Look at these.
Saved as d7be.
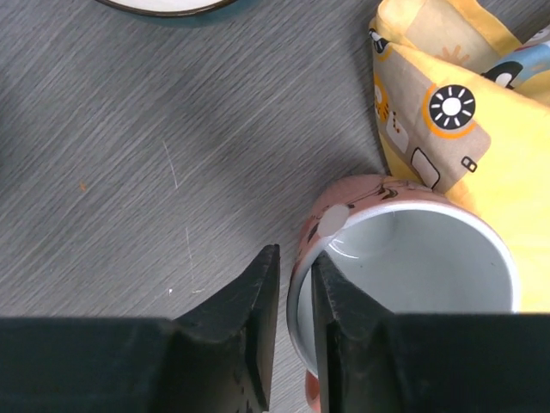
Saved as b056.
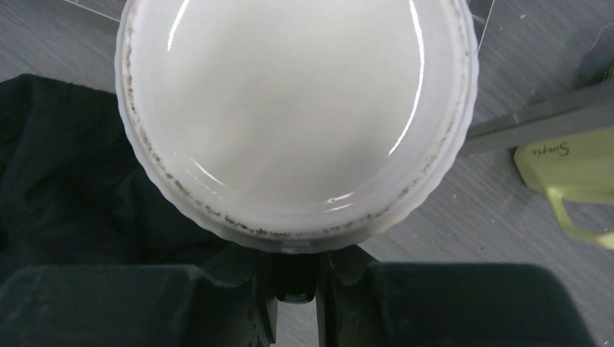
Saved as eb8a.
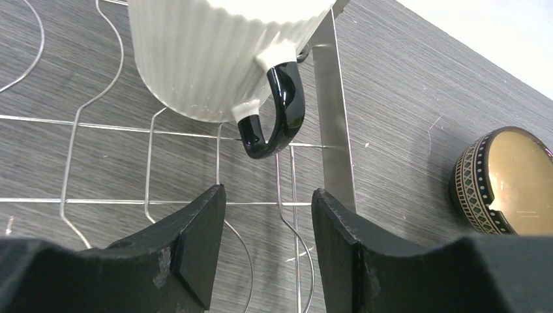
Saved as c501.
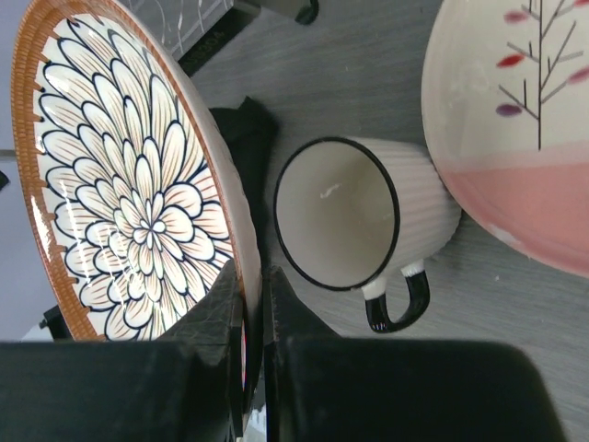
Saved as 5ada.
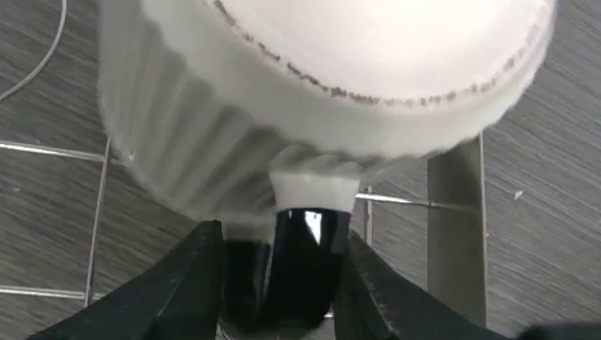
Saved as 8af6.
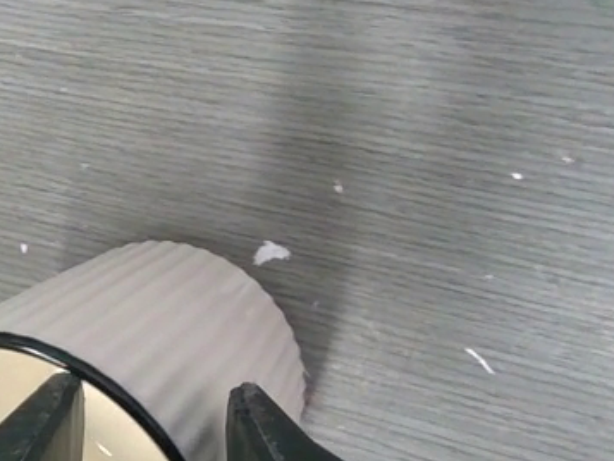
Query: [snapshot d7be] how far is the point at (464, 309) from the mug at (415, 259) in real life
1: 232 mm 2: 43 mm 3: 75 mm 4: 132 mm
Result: 2
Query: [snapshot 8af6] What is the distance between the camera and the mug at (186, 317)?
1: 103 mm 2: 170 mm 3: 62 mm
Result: 2
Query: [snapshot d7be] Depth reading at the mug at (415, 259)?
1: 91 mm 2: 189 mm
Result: 2
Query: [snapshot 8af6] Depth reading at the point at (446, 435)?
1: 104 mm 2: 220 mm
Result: 2
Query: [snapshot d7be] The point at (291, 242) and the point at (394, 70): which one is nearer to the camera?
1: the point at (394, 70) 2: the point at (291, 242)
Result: 1
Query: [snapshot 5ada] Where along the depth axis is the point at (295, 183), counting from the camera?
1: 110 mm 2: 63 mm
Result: 1
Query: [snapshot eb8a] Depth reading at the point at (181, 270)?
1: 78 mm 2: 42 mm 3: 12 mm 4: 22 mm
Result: 1
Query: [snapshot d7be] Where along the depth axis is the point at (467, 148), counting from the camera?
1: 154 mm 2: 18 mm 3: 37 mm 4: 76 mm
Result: 1
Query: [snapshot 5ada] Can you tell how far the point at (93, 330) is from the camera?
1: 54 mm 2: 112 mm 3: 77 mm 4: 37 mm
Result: 3
